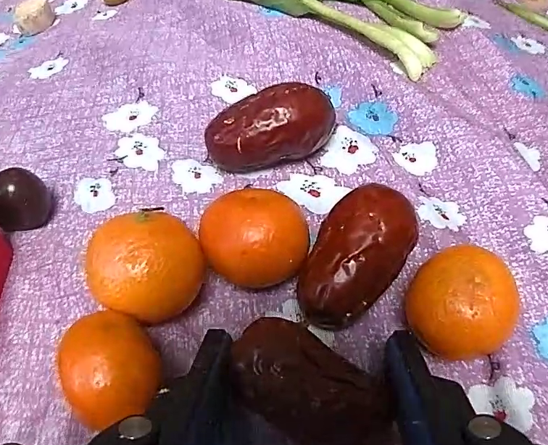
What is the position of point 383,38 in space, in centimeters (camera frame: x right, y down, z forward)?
(5.7, -9.9, 21.9)

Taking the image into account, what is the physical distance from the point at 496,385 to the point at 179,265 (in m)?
0.100

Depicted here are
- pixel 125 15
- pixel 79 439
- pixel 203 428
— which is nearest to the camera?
pixel 203 428

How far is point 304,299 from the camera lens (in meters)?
0.125

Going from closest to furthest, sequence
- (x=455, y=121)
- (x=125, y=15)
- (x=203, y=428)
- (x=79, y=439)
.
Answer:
(x=203, y=428) → (x=79, y=439) → (x=455, y=121) → (x=125, y=15)

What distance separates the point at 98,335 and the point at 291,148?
0.098 m

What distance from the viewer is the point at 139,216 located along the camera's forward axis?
0.418ft

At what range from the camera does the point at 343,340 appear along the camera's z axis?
130 mm

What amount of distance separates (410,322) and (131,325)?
78mm

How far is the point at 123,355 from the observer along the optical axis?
101 mm

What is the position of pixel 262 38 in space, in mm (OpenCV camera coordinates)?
(-8, -104, 237)

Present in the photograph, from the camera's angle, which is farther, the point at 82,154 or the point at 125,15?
the point at 125,15

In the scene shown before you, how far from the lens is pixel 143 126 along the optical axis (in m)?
0.199

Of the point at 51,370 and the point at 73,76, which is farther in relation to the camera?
the point at 73,76

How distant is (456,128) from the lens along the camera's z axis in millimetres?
181

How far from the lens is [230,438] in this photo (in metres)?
0.112

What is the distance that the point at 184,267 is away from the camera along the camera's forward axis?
0.123 m

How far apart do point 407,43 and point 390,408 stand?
7.49 inches

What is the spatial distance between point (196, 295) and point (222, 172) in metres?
0.057

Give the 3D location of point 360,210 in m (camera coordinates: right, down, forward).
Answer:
(0.025, -0.004, 0.129)

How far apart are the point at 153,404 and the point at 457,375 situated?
87mm

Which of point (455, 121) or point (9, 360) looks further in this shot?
point (455, 121)

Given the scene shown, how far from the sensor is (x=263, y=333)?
0.111 meters
